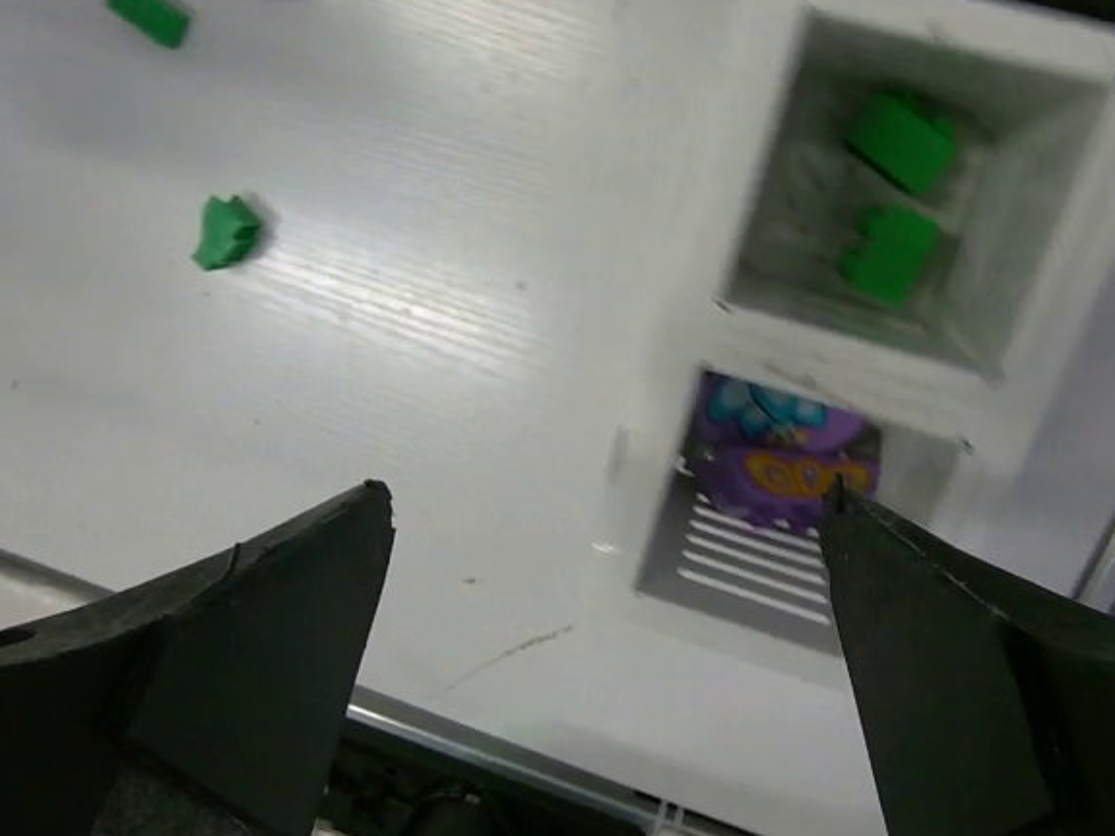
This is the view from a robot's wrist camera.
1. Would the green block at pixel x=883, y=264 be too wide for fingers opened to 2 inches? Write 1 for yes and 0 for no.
0
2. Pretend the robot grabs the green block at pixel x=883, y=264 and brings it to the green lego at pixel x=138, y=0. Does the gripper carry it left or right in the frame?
Left.
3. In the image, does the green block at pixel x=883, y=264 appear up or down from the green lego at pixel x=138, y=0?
Down.
